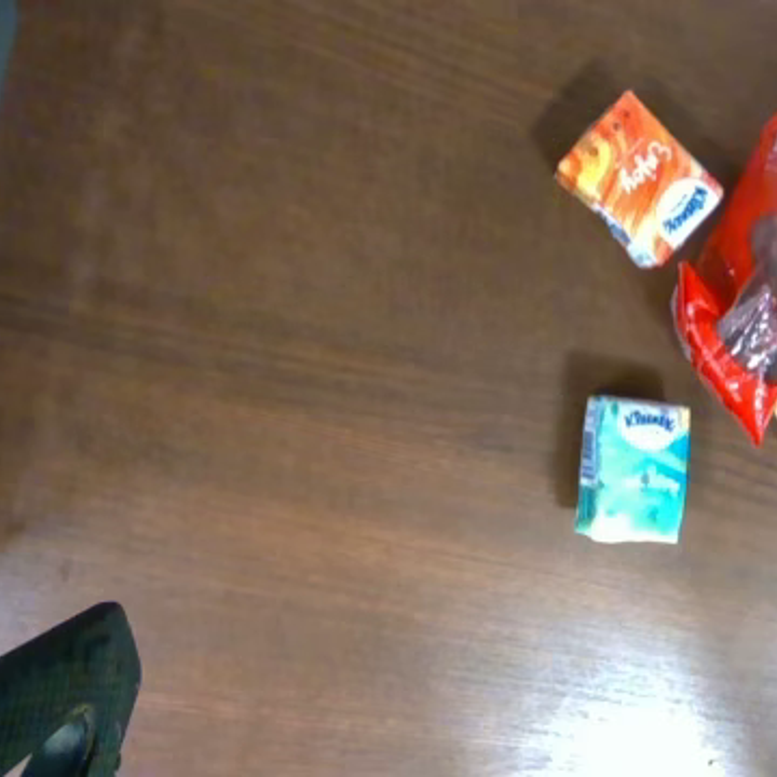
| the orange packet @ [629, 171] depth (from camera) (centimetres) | 35.1 |
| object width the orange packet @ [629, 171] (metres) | 0.072 |
